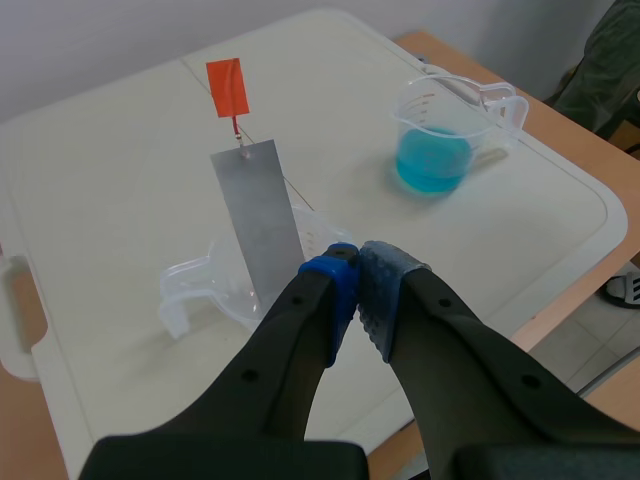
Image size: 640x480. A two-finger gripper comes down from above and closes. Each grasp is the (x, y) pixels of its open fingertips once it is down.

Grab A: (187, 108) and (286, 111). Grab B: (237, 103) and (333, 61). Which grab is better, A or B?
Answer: A

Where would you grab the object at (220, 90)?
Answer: [[198, 124], [271, 111]]

